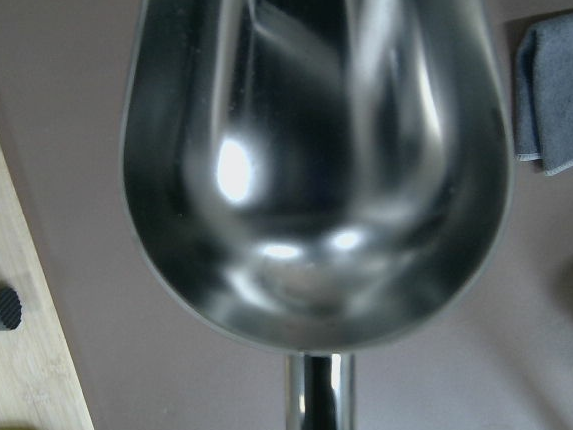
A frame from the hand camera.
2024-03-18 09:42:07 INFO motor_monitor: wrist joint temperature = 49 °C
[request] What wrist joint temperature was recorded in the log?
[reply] 49 °C
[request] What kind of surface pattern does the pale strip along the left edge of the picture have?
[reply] Light wood grain
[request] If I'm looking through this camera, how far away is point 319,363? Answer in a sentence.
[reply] The depth at point 319,363 is 119 mm.
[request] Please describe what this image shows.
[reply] A shiny metal scoop is seen close to the camera above a brownish-grey surface, with a folded grey cloth at the upper right and a light wooden surface at the left edge.
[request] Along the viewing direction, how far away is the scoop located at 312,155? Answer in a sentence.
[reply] The estimated depth of the scoop located at 312,155 from the camera is 138 mm.
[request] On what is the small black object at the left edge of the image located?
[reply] The small black object is on the light wooden surface.
